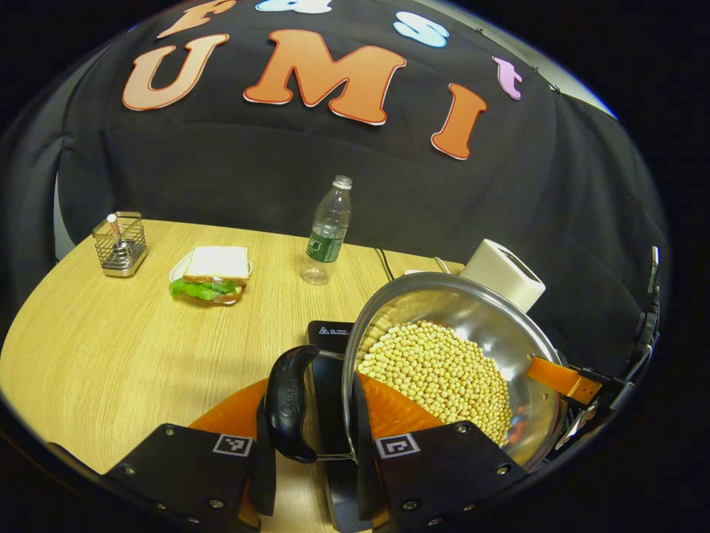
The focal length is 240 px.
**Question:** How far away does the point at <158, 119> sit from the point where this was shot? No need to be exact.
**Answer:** approx. 32 centimetres

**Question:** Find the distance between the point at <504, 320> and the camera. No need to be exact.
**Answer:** approx. 24 centimetres

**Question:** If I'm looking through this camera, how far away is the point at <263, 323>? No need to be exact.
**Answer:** approx. 32 centimetres

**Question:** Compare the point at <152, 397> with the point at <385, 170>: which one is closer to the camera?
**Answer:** the point at <152, 397>

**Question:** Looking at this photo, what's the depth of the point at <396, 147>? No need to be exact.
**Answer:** approx. 54 centimetres

